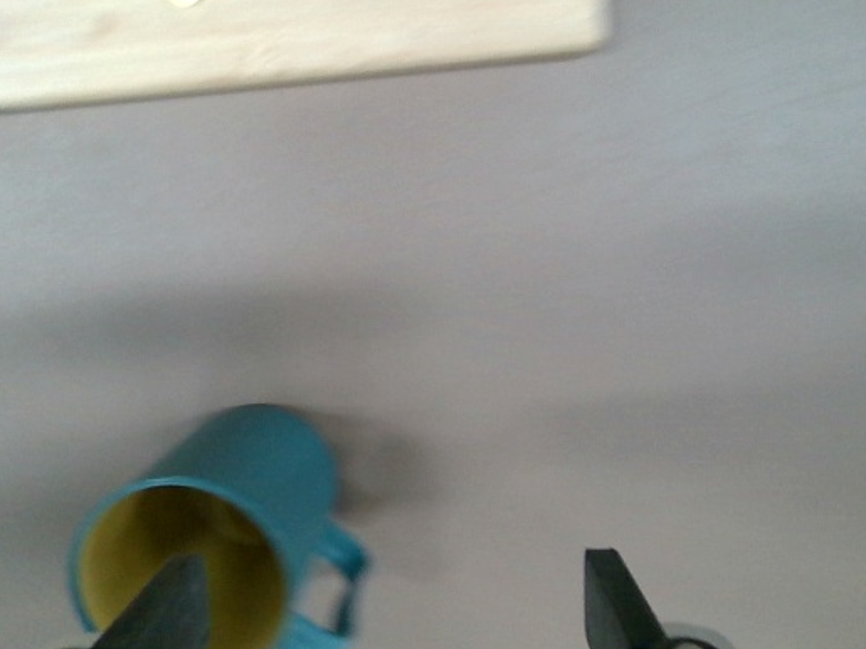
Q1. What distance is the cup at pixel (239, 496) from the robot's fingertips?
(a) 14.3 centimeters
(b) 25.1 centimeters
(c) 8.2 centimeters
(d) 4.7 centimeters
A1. c

